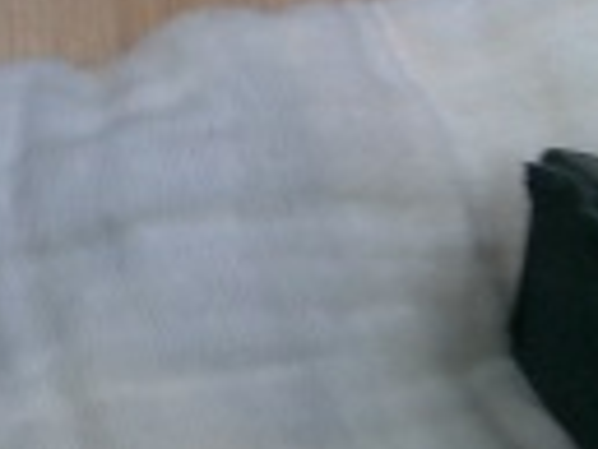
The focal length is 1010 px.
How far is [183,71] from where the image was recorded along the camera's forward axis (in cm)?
11.9

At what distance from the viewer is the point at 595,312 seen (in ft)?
0.284

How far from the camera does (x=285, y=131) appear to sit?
118mm

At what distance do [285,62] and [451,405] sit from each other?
0.043m

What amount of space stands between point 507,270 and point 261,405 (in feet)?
0.100

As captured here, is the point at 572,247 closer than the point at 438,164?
Yes

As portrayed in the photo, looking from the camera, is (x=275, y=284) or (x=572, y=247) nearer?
(x=572, y=247)

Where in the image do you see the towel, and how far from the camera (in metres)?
(169, 405), 0.105 metres

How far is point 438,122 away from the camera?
0.121m

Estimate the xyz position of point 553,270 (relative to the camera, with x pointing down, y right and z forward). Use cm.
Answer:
(0.4, 2.1, 9.1)

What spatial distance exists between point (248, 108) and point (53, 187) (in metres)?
0.025

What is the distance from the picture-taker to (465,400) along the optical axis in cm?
11.0

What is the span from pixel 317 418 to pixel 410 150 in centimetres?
3.3

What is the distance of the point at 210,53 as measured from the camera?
120 mm

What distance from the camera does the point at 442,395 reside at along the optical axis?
0.110 metres

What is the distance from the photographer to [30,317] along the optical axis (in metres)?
0.105

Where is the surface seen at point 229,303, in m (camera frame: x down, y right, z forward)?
(0.008, -0.008, 0.110)

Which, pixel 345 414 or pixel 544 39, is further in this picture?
pixel 544 39
